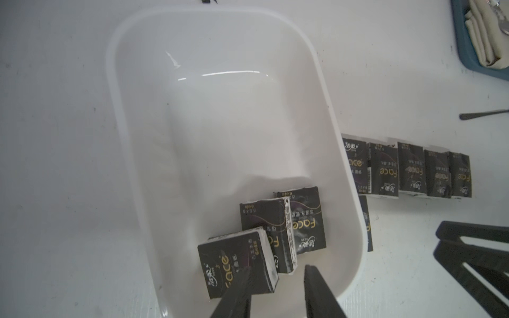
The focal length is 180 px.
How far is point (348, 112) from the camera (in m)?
0.26
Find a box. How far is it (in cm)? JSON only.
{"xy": [232, 252], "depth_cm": 15.6}
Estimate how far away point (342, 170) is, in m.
0.17
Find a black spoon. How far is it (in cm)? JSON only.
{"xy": [472, 115], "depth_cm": 32.9}
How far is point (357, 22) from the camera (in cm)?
28.4
